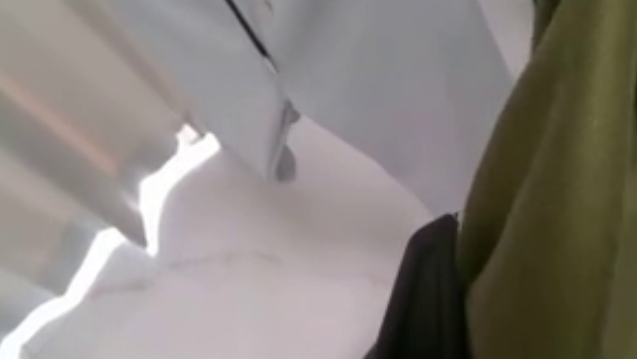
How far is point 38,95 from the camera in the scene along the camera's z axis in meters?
1.25

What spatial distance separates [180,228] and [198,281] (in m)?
0.14

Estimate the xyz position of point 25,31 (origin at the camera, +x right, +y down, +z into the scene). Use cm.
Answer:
(-44.2, -22.1, 118.5)

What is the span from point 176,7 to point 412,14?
171mm

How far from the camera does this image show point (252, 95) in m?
0.61

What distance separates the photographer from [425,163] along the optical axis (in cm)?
70.1

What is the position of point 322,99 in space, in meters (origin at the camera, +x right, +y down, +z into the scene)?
(0.006, -0.066, 0.623)

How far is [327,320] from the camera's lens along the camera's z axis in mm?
1211

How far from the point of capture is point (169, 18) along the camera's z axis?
55.3 cm

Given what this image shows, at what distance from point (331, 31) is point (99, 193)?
938mm

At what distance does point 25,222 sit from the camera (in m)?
1.33

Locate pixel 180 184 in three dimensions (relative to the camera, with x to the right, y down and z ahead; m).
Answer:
(-0.274, 0.016, 1.513)

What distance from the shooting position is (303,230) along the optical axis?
133.1 cm

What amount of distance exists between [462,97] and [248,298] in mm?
786

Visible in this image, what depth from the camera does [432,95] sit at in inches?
24.11

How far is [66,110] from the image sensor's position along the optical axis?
1299 mm
